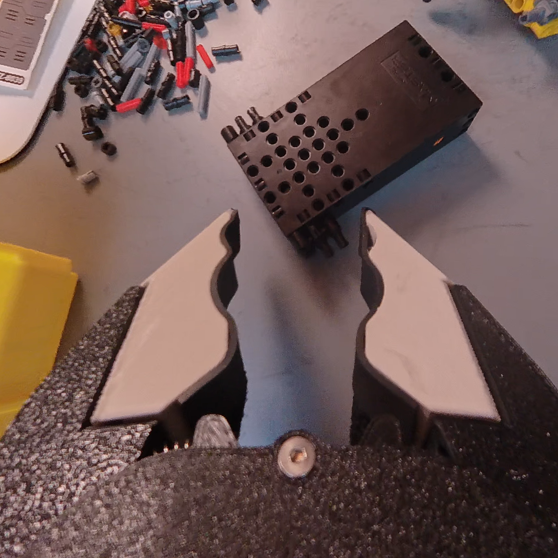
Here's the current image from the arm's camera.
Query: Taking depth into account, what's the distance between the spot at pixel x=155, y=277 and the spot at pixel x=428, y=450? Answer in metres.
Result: 0.082
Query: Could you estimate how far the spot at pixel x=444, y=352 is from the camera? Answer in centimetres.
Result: 7.3
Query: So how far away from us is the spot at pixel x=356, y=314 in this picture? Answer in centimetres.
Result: 16.0
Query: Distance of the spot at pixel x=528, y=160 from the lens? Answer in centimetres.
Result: 14.5
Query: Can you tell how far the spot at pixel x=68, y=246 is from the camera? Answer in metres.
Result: 0.203
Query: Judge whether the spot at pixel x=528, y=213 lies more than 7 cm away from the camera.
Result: yep
